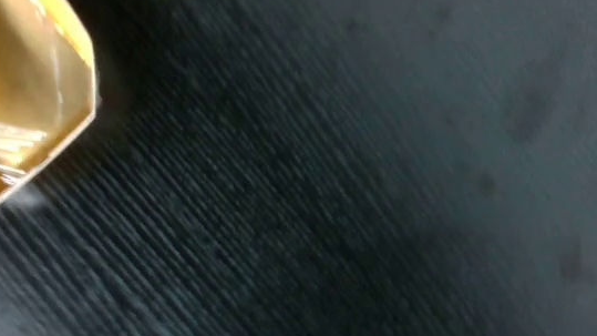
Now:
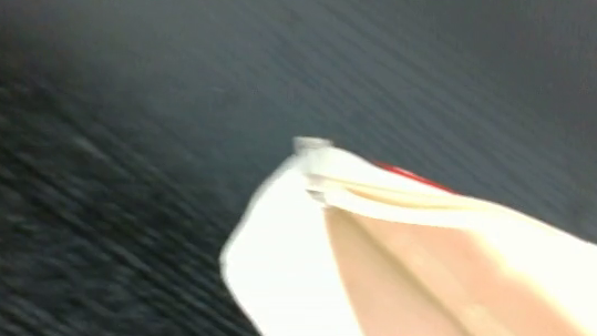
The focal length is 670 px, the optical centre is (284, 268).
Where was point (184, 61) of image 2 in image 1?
out of view
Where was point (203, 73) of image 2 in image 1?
out of view
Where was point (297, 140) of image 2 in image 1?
out of view
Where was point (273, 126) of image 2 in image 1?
out of view
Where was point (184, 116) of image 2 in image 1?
out of view
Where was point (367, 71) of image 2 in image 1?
out of view
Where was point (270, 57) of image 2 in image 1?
out of view
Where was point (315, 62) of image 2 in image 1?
out of view
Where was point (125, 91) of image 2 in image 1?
out of view
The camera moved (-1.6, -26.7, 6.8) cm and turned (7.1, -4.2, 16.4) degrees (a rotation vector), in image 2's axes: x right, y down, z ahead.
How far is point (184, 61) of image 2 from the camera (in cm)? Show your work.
Match in image 1: out of view, so can't triangulate
Estimated depth ≈ 28.5 cm
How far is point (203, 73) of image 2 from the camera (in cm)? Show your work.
Match in image 1: out of view, so can't triangulate
Estimated depth ≈ 28.5 cm
